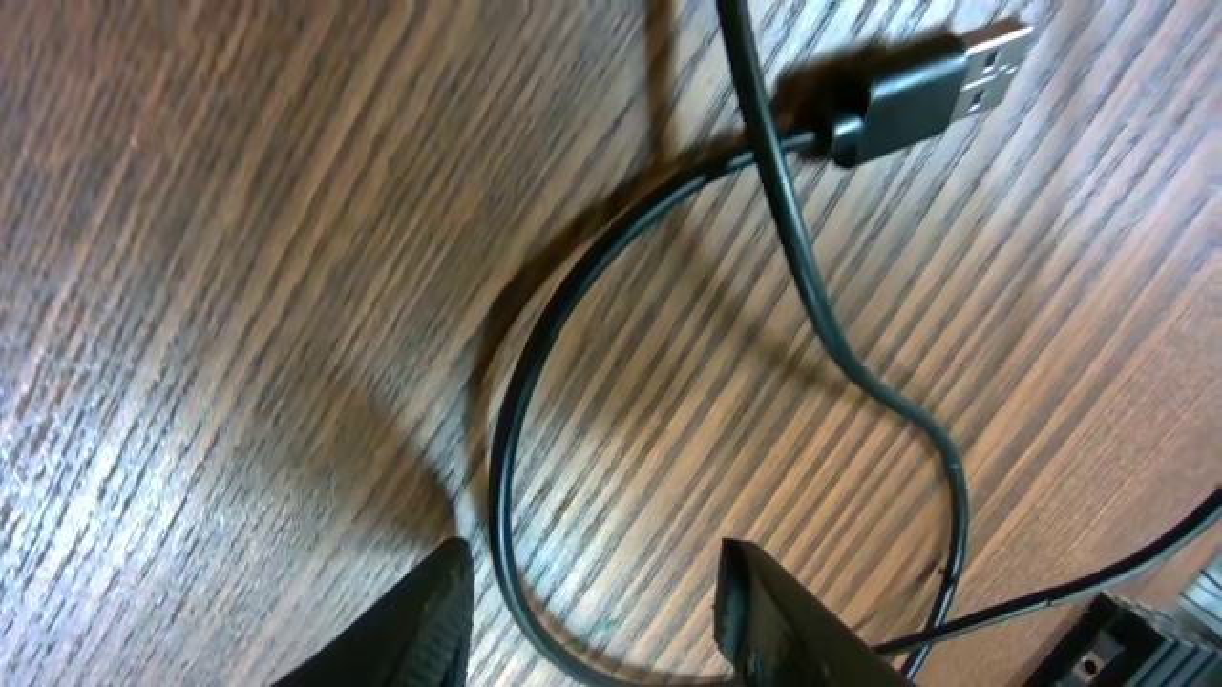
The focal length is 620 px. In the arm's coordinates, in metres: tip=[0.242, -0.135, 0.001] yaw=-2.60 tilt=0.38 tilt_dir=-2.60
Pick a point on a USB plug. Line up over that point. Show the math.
USB plug: pixel (940, 79)
Spot straight below the gripper: (575, 516)
Gap right in the picture ~ 0.052 m
Gap up in the picture ~ 0.069 m
Picture right, in the arm's axes = (cos(yaw), sin(yaw)) = (cos(-2.60), sin(-2.60)) = (-0.857, -0.516)
Picture up, in the arm's axes = (-sin(yaw), cos(yaw)) = (0.516, -0.857)
Move = gap right * picture right + gap up * picture up = 0.052 * (-0.857, -0.516) + 0.069 * (0.516, -0.857) = (-0.009, -0.086) m
Goal = tip + move = (0.242, -0.135) + (-0.009, -0.086) = (0.233, -0.221) m
Length of the move = sqrt((-0.009)**2 + (-0.086)**2) = 0.086 m
Lined up already (within 0.02 m)? 0.086 >= 0.02, so no
